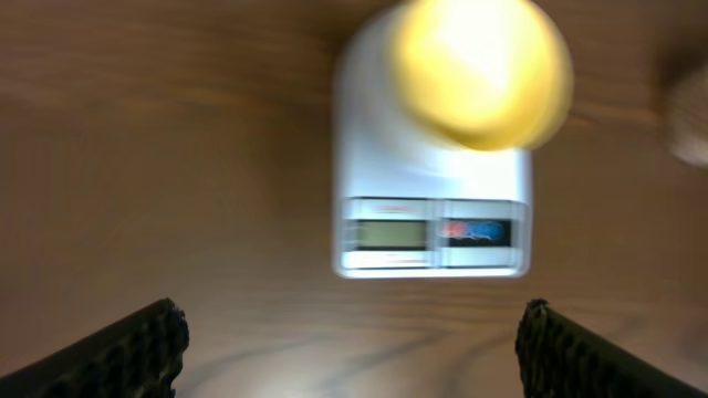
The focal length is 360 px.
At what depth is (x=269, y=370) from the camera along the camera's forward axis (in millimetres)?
268

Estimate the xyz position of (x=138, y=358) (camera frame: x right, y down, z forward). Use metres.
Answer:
(-0.049, 0.036, 0.080)

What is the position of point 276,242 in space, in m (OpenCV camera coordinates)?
(-0.063, 0.034, 0.279)

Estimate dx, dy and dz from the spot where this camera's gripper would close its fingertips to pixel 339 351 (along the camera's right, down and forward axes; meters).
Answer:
(-0.013, 0.084, 0.182)

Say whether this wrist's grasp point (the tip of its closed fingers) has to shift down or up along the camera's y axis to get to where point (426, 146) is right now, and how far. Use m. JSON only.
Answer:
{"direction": "up", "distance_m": 0.070}

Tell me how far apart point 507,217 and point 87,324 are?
0.323 m

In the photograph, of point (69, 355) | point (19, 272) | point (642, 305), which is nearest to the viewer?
point (69, 355)

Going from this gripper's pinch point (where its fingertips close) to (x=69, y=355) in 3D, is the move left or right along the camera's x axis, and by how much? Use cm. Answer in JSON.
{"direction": "left", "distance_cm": 5.0}

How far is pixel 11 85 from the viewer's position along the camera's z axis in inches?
10.29

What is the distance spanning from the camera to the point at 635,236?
33.3cm

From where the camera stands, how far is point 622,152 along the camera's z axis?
340 millimetres

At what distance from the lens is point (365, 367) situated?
0.917ft

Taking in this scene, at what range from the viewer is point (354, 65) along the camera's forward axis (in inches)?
10.64

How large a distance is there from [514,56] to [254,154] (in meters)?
0.208

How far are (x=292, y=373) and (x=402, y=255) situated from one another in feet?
0.398

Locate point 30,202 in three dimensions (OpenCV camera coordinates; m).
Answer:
(-0.234, 0.002, 0.254)

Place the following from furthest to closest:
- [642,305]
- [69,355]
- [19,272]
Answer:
[642,305] → [19,272] → [69,355]

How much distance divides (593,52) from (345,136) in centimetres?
26.9

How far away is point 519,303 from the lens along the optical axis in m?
0.306

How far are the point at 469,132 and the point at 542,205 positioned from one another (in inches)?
4.33

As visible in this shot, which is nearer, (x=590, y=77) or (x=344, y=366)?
(x=344, y=366)

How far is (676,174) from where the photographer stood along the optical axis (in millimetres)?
348

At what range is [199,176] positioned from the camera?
27.5 cm

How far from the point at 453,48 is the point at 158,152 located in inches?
9.24

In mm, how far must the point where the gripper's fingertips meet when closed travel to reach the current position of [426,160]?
181

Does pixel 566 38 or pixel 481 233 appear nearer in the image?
pixel 481 233
